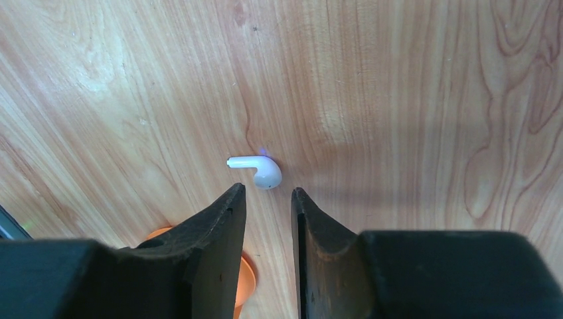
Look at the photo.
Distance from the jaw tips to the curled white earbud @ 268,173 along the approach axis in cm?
Approx. 1.2 centimetres.
